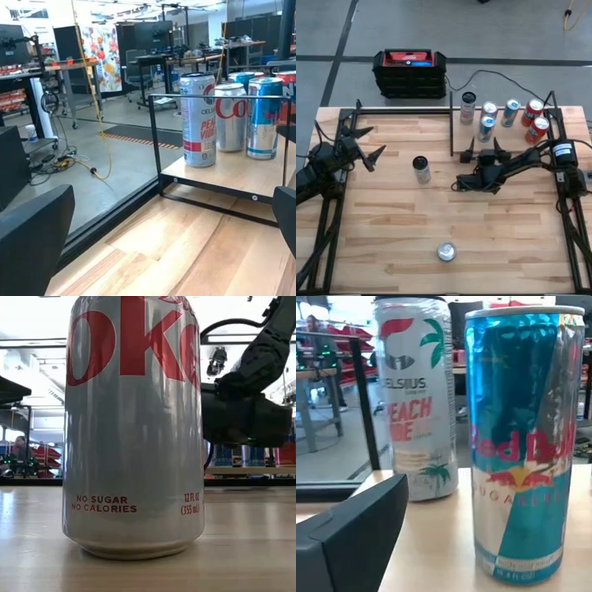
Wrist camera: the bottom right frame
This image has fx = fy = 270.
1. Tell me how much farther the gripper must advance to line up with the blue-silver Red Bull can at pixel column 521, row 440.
1.0 centimeters
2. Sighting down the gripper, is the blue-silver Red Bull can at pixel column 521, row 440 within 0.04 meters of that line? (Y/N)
Y
